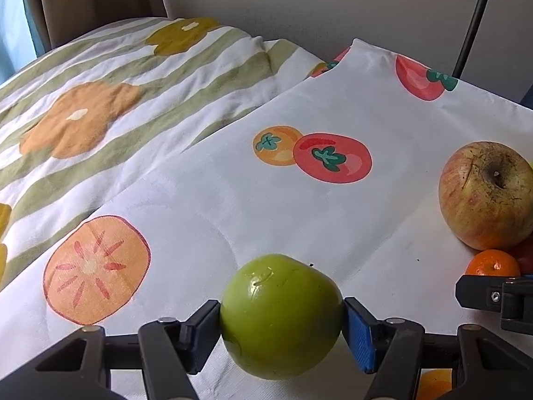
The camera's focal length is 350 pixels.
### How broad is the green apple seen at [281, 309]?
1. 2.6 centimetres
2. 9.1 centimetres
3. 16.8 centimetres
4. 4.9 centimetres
4. 4.9 centimetres

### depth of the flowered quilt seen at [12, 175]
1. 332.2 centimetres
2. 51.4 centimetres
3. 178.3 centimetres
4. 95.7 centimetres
2. 51.4 centimetres

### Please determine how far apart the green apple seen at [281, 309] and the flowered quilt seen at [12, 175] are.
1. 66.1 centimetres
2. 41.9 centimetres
1. 66.1 centimetres

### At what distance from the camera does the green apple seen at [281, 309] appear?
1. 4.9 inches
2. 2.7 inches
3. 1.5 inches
1. 4.9 inches

